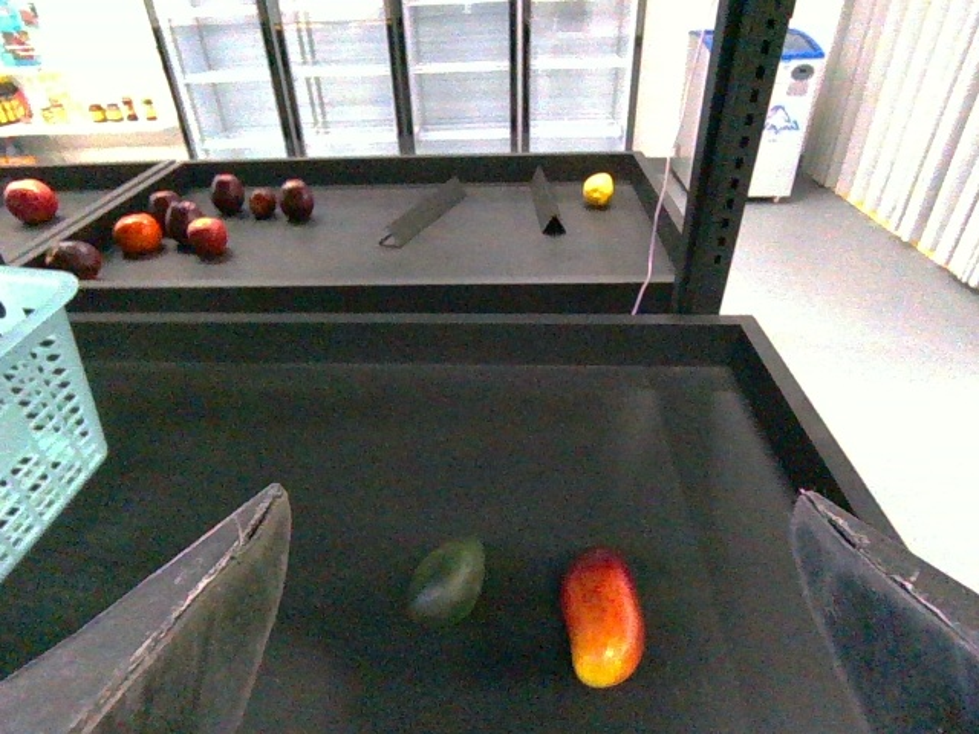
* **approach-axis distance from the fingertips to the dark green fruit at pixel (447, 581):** 279 millimeters
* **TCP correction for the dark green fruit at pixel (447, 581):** 45 millimeters to the left, 337 millimeters down
